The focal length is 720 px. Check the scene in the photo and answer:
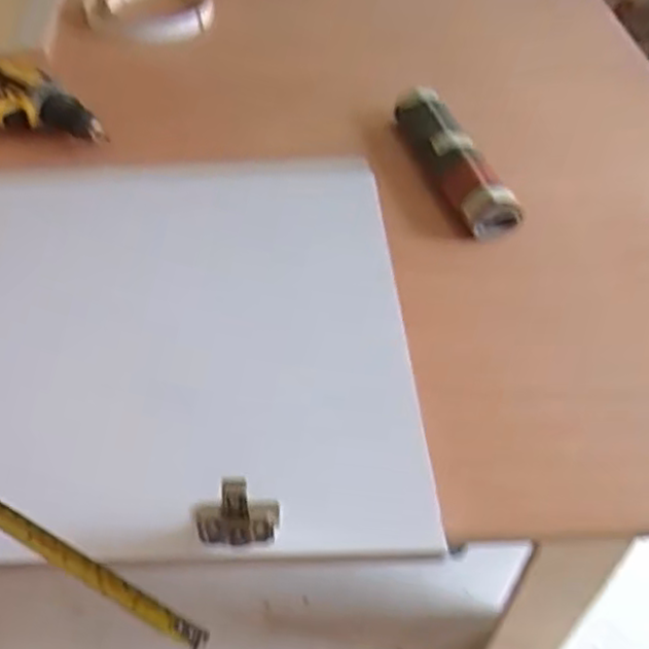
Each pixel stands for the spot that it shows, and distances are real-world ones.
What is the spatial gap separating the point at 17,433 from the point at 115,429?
13.9 cm

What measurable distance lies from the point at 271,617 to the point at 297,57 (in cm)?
102.9

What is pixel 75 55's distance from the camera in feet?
3.924

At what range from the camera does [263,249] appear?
864mm

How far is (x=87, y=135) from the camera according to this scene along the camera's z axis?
2.919ft

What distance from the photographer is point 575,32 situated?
1.204 metres

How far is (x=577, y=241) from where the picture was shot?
0.796 meters

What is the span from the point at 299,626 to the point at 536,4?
107.9cm

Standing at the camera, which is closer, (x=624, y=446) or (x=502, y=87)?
(x=624, y=446)

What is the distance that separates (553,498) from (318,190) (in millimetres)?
430

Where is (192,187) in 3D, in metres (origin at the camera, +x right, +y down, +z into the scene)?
(-0.152, -0.152, 0.841)

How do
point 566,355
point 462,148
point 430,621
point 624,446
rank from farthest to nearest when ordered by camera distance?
point 430,621 > point 462,148 > point 566,355 > point 624,446

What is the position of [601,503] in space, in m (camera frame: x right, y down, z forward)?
(0.215, 0.142, 0.569)

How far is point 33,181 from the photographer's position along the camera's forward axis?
846 millimetres

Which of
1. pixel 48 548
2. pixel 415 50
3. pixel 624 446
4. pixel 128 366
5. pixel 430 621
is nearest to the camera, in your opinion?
pixel 48 548

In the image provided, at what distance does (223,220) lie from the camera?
0.853m

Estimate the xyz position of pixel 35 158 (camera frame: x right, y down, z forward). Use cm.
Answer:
(-35.1, -19.7, 87.9)

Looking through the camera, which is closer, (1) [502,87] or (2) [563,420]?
(2) [563,420]

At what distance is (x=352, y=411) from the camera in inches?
37.07

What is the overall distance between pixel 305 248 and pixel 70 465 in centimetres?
46.7

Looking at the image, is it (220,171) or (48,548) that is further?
(220,171)

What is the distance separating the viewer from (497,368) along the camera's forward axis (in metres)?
0.676

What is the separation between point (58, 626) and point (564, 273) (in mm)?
989
